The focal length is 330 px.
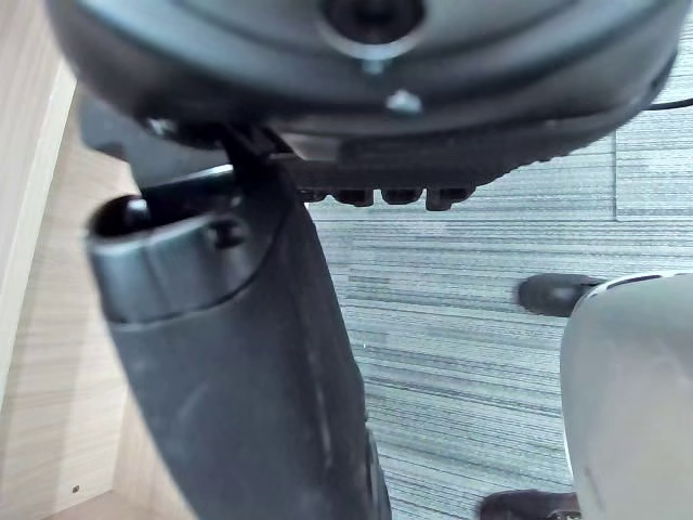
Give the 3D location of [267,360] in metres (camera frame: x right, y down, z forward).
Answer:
(-0.012, 0.014, 0.048)

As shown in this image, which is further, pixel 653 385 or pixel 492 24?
pixel 653 385

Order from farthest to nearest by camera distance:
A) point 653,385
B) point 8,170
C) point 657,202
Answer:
point 657,202 → point 8,170 → point 653,385

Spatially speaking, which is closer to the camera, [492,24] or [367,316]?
[492,24]

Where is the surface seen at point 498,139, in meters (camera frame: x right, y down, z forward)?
(0.024, -0.021, 0.054)

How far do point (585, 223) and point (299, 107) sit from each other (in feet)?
1.981

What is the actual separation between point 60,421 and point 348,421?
0.760 metres

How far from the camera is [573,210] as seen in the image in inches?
20.78

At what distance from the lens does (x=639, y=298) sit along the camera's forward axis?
158mm

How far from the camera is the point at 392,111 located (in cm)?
4.7

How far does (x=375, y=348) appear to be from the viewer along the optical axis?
2.060 feet

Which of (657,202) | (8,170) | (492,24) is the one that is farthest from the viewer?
(657,202)

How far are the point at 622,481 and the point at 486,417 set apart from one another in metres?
0.450

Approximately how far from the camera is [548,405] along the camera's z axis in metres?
0.509

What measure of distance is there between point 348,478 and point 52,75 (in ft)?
1.550

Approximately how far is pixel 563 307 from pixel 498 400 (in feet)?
0.595

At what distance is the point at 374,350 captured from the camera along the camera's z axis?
62.8cm

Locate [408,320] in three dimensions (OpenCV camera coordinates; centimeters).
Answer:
(10.2, 10.3, 60.9)

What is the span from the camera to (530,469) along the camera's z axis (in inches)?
20.05

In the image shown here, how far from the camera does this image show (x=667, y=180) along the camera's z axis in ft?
1.591

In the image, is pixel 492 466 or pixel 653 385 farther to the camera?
pixel 492 466

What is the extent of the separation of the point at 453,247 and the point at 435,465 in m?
0.377

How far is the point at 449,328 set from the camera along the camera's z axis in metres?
0.578
